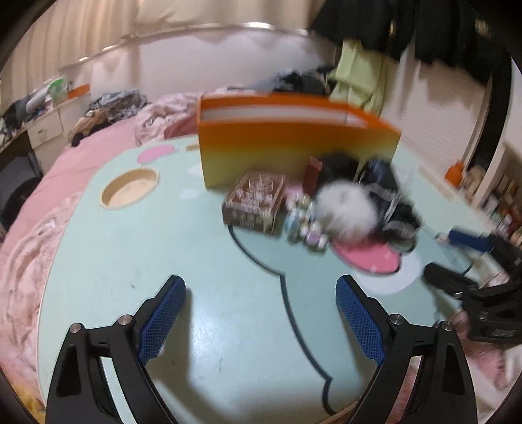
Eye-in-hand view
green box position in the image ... Not visible.
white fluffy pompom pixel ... (346, 212)
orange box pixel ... (294, 150)
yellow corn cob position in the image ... Can't see any yellow corn cob.
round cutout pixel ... (129, 192)
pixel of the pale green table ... (130, 261)
